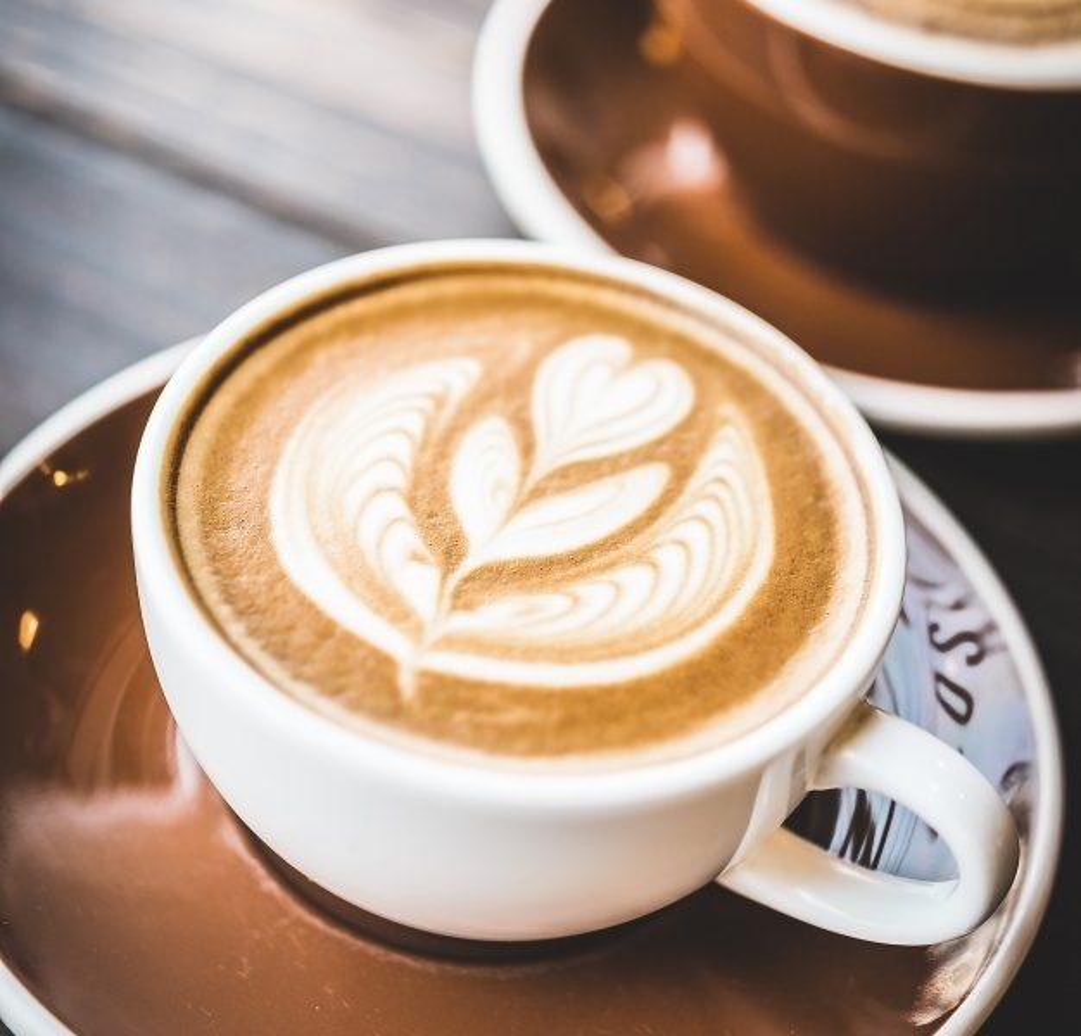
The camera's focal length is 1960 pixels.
The nearer to the camera, of pixel (209, 189) and the cup rim at (474, 769), is the cup rim at (474, 769).
The estimated depth of the coffee cup at (539, 601) from the camera is 10 in.
The segment joining pixel (209, 189) and the coffee cup at (539, 601) has a length of 6 in.
The picture puts the white ceramic cup at (567, 815) at a depth of 9 in.
Pixel (757, 579) appears at a camera distance of 10 in.
